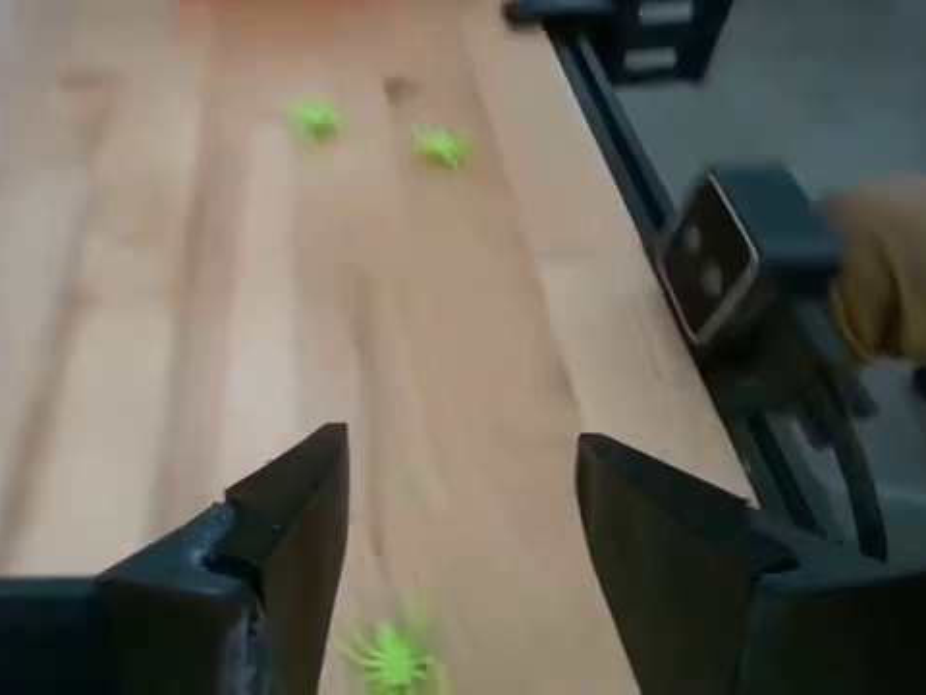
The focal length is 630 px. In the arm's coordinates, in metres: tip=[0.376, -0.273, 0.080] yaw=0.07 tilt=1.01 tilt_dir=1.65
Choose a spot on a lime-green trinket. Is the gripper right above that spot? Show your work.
Lime-green trinket: pixel (392, 659)
Spot straight below the gripper: (441, 599)
Gap right in the image ≈ -0.013 m
Gap up in the image ≈ -0.016 m
Image right, in the arm's axes = (cos(yaw), sin(yaw)) = (cos(0.07), sin(0.07)) = (0.998, 0.070)
Image up, in the arm's axes = (-sin(yaw), cos(yaw)) = (-0.070, 0.998)
Move = gap right × image right + gap up × image up = -0.013 × (0.998, 0.070) + (-0.016) × (-0.070, 0.998) = (-0.012, -0.017) m
Target = tip + move = (0.376, -0.273) + (-0.012, -0.017) = (0.364, -0.290) m
Distance to move = √((-0.012)² + (-0.017)²) = 0.021 m
Lined up (within 0.02 m)? 0.021 ≥ 0.02, so no
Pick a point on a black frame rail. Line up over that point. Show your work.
Black frame rail: pixel (627, 176)
Spot straight below the gripper: (441, 599)
Gap right in the image ≈ 0.089 m
Gap up in the image ≈ 0.178 m
Image right, in the arm's axes = (cos(yaw), sin(yaw)) = (cos(0.07), sin(0.07)) = (0.998, 0.070)
Image up, in the arm's axes = (-sin(yaw), cos(yaw)) = (-0.070, 0.998)
Move = gap right × image right + gap up × image up = 0.089 × (0.998, 0.070) + 0.178 × (-0.070, 0.998) = (0.076, 0.184) m
Target = tip + move = (0.376, -0.273) + (0.076, 0.184) = (0.452, -0.089) m
Distance to move = √(0.076² + 0.184²) = 0.199 m
Lined up already (within 0.02 m)? 0.199 ≥ 0.02, so no
